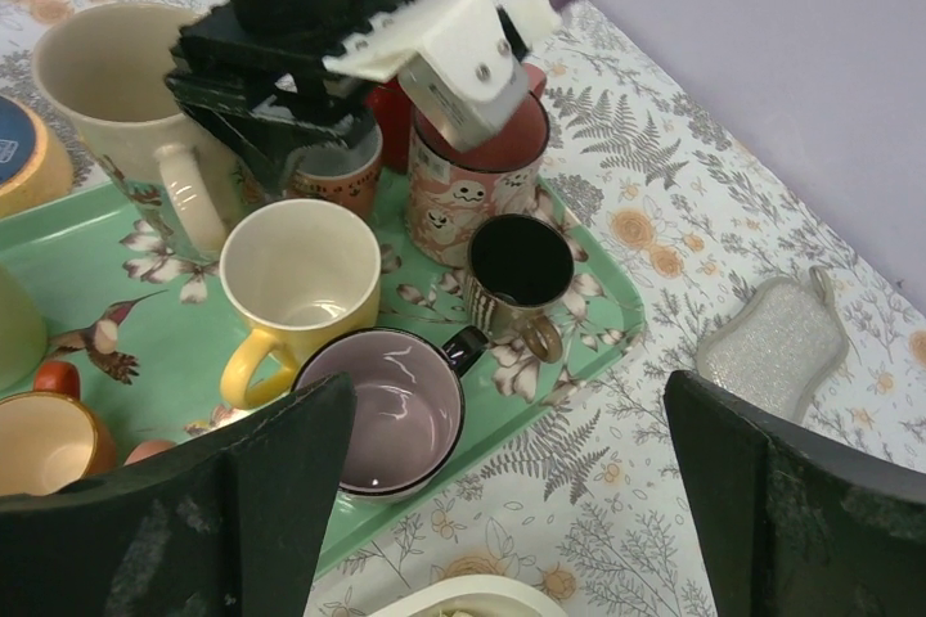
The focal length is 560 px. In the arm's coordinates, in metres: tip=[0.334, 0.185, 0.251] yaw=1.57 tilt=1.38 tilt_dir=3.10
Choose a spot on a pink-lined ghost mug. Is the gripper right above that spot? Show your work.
Pink-lined ghost mug: pixel (476, 180)
Going straight down, the gripper lands at: (433, 519)
Gap right in the picture: about 0.003 m
Gap up in the picture: about 0.175 m
Picture right, in the arm's axes = (cos(yaw), sin(yaw)) = (cos(1.57), sin(1.57)) = (0.001, 1.000)
Picture up, in the arm's axes = (-sin(yaw), cos(yaw)) = (-1.000, 0.001)
Move = gap right * picture right + gap up * picture up = 0.003 * (0.001, 1.000) + 0.175 * (-1.000, 0.001) = (-0.175, 0.003) m
Goal = tip + move = (0.334, 0.185) + (-0.175, 0.003) = (0.159, 0.188) m
Length of the move = sqrt((-0.175)^2 + 0.003^2) = 0.175 m
Lined up (within 0.02 m)? 0.175 >= 0.02, so no
